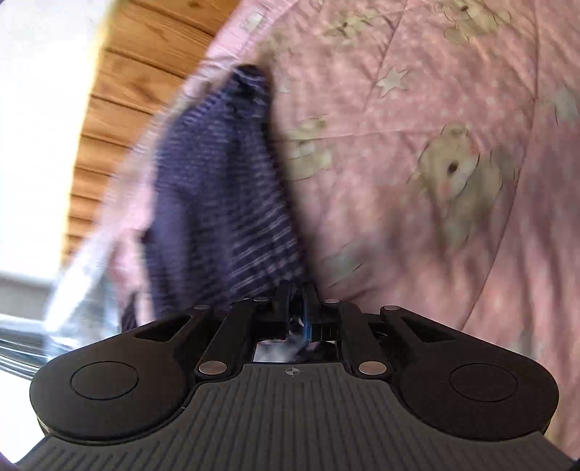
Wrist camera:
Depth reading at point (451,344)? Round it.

7 cm

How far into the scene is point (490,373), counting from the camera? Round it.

5 cm

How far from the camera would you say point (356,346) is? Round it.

7 cm

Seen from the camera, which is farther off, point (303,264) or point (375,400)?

point (303,264)

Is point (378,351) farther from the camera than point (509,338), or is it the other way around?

point (509,338)

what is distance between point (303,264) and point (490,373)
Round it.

14 cm

